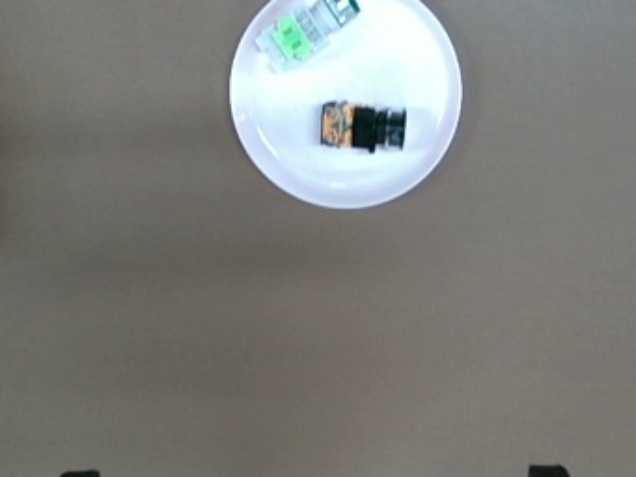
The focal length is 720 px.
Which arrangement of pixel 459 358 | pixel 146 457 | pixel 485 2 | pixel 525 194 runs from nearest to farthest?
pixel 485 2 < pixel 525 194 < pixel 459 358 < pixel 146 457

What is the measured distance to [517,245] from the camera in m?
0.607

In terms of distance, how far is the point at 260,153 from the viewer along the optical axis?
1.958ft

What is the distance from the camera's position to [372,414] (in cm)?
66.3

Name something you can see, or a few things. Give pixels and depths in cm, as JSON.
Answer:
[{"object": "plate", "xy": [394, 49], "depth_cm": 57.4}, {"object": "switch", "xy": [364, 125], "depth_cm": 56.9}]

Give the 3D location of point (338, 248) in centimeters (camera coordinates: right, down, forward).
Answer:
(1.8, 0.9, 62.4)

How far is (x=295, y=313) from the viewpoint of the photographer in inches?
25.33

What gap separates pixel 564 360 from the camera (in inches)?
24.84

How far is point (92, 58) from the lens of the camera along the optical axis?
1.970ft

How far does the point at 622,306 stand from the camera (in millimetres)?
613

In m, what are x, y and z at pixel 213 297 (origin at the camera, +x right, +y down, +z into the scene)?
(-0.091, 0.052, 0.647)

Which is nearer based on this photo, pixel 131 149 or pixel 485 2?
pixel 485 2

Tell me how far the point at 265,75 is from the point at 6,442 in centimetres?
42.9

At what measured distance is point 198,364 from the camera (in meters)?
0.665

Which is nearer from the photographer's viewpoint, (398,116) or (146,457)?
(398,116)

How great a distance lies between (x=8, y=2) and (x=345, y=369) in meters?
0.420

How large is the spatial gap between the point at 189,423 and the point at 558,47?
46.5cm

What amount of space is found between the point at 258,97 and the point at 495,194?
212mm
